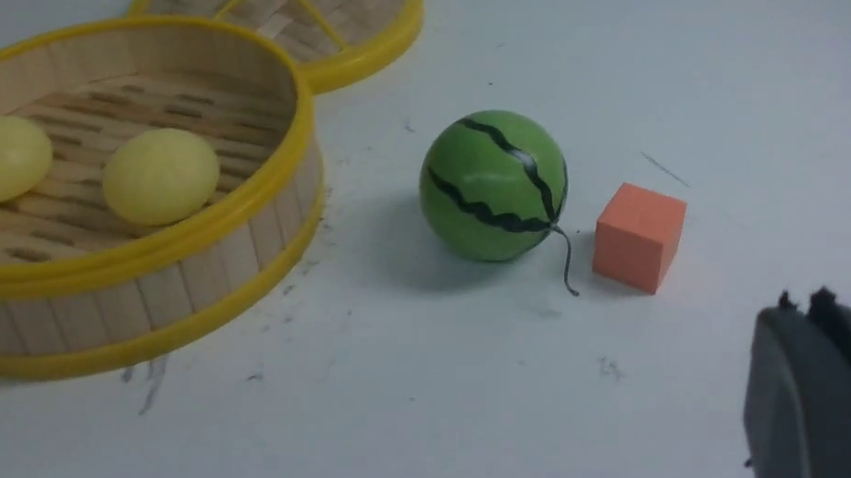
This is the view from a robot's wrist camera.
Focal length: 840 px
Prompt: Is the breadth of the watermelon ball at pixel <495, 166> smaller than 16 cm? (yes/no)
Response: Yes.

